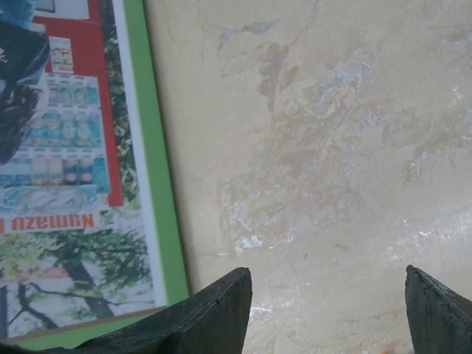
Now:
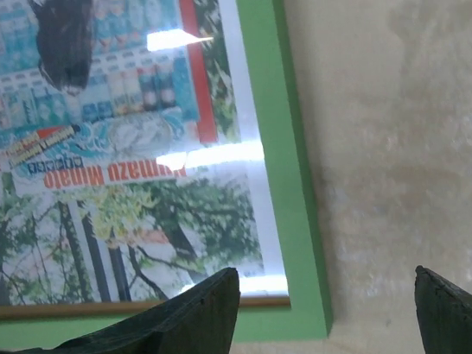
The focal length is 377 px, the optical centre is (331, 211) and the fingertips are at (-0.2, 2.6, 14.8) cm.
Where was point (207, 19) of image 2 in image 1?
[123, 142]
